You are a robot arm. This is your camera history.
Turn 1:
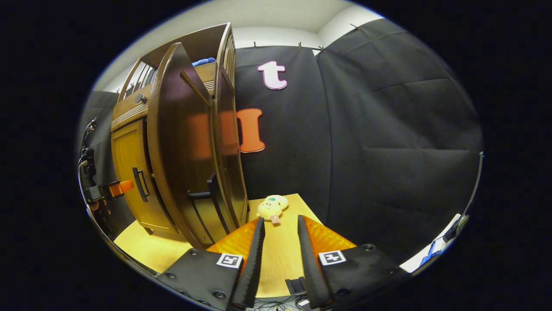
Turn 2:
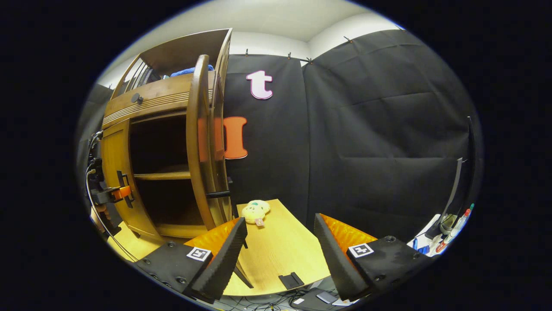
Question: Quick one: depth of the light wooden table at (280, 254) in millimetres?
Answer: 431 mm

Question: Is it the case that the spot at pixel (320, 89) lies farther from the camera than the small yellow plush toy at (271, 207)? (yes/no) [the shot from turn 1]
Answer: yes

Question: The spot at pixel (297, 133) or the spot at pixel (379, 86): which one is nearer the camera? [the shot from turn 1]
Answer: the spot at pixel (379, 86)

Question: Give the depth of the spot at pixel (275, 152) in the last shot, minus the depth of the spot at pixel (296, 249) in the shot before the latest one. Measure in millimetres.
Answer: 649 mm

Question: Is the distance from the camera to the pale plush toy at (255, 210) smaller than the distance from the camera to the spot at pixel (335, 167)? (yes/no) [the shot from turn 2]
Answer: yes

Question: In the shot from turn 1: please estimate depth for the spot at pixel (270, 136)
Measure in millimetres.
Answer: 981 mm

